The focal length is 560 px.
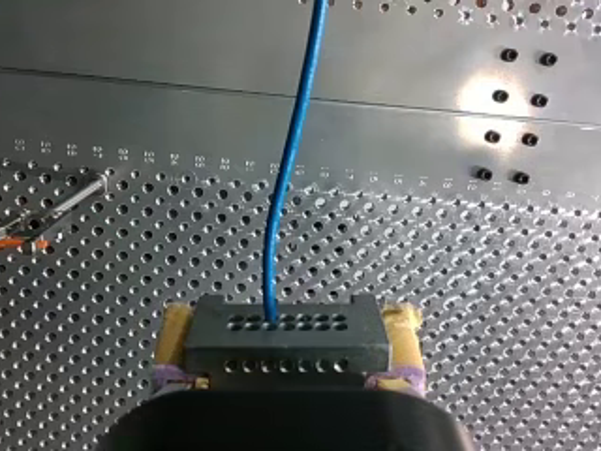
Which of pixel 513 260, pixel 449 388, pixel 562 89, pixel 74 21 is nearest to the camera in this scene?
pixel 74 21

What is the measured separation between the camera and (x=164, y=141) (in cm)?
44.2

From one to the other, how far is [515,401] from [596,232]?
168mm

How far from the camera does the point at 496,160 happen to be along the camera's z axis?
0.46 m

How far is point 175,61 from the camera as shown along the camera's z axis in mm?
425

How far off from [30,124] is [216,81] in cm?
14.8

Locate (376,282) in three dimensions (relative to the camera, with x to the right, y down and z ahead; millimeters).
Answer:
(65, 49, 482)

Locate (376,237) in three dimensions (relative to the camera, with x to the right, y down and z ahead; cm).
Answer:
(6.3, 1.0, 47.1)

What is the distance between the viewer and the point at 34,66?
42.2 cm

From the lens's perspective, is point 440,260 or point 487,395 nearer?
point 440,260

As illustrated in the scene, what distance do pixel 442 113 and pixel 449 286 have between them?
14.6 cm

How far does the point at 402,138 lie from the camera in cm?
44.9

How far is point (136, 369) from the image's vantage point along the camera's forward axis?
0.50m

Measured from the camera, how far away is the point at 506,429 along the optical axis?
52.9 cm

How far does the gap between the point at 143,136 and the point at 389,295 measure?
0.24 m

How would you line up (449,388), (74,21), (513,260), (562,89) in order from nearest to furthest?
(74,21) → (562,89) → (513,260) → (449,388)

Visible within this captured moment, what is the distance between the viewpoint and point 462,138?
1.479 ft

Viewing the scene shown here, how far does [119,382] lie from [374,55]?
35.3 cm

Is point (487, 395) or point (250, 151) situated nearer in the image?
point (250, 151)

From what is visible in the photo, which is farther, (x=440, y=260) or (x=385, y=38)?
(x=440, y=260)

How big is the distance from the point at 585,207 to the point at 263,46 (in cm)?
28.9

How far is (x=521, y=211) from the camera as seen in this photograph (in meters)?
0.47

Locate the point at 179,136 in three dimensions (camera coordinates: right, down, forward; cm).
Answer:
(-9.5, -7.0, 44.1)
